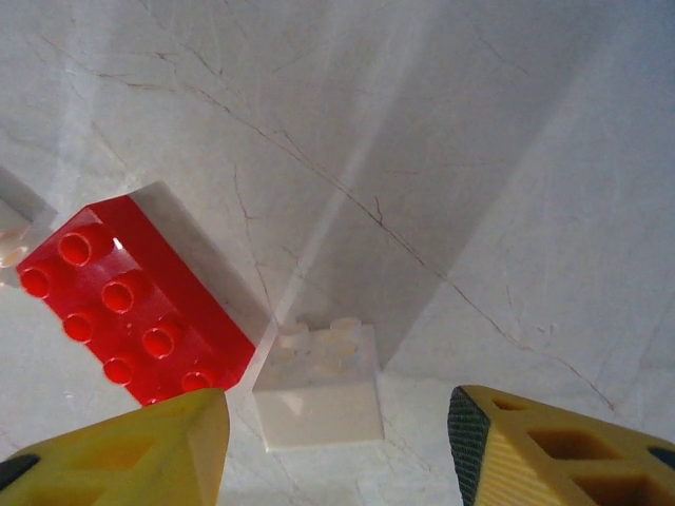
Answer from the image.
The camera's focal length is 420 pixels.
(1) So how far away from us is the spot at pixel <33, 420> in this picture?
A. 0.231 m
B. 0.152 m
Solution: B. 0.152 m
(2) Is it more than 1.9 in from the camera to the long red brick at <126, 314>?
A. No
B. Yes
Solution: B. Yes
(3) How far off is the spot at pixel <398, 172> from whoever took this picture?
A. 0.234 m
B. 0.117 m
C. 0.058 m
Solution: B. 0.117 m
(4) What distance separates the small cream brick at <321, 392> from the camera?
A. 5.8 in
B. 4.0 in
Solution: B. 4.0 in
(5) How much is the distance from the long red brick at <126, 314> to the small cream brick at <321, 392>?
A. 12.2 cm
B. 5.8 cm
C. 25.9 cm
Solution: B. 5.8 cm
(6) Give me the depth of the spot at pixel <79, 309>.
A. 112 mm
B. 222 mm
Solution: A. 112 mm
